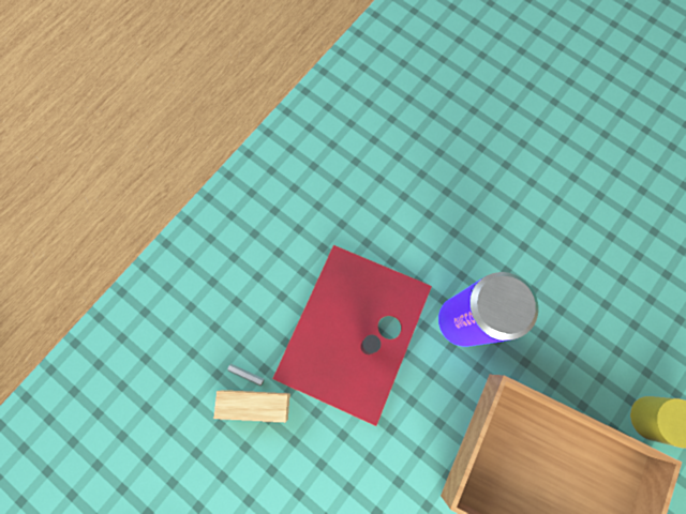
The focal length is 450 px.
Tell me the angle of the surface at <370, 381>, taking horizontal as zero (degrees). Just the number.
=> 0
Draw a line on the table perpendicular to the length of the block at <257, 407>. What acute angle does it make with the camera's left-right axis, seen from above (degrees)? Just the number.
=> 86
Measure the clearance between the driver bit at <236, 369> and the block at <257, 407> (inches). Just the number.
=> 0.2
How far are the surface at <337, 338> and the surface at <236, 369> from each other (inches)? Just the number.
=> 4.2
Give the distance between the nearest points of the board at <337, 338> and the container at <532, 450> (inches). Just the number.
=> 3.3
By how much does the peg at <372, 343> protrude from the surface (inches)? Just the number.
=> 2.5
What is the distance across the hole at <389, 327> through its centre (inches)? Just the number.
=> 1.0
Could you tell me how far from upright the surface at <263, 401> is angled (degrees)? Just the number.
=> 90
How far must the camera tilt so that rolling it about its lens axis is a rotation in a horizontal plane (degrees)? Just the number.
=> 13
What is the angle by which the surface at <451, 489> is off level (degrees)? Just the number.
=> 89
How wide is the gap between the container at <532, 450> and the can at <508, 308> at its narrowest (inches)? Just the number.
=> 1.3
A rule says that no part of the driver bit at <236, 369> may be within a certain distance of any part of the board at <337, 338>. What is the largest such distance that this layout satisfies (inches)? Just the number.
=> 0.4
